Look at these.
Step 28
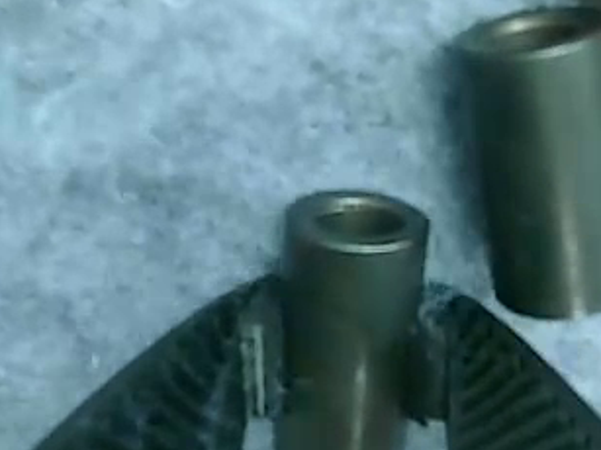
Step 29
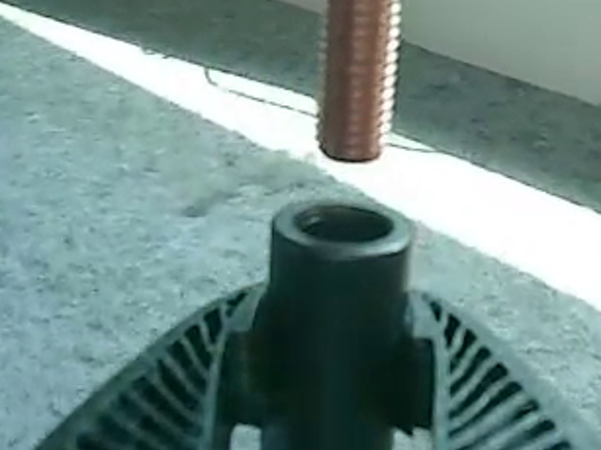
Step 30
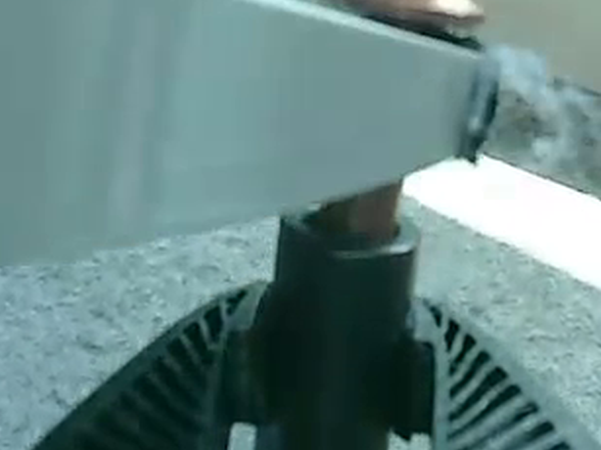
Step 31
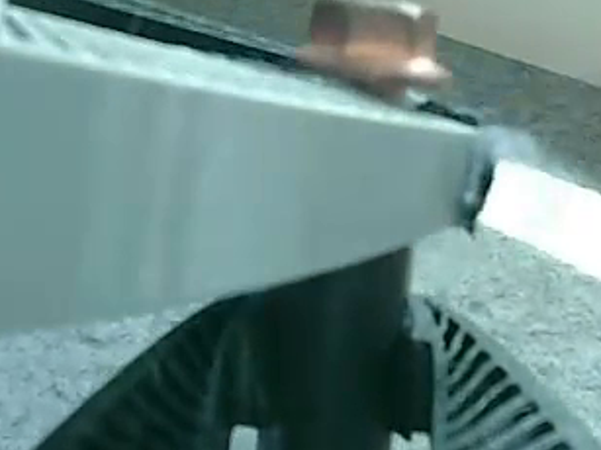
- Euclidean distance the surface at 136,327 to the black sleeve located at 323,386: 21.5cm
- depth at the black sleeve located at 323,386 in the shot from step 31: 11.7cm
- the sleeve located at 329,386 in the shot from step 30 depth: 11.8cm
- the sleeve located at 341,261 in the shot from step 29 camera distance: 11.1cm
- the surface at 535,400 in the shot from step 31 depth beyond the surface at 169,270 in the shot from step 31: 2.4cm
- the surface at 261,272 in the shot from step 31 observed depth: 8.4cm
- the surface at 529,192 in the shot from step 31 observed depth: 40.0cm
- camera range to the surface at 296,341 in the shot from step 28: 11.5cm
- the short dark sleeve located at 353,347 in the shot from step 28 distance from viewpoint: 11.1cm
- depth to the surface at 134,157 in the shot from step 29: 43.6cm
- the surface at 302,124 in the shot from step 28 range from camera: 11.1cm
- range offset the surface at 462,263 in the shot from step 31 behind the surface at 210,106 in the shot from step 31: 28.2cm
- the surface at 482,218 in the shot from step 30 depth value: 38.7cm
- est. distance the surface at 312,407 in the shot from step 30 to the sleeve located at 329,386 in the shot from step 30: 0.4cm
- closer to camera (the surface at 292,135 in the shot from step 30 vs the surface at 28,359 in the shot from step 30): the surface at 292,135 in the shot from step 30
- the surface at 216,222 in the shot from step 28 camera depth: 11.9cm
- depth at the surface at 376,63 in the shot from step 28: 10.6cm
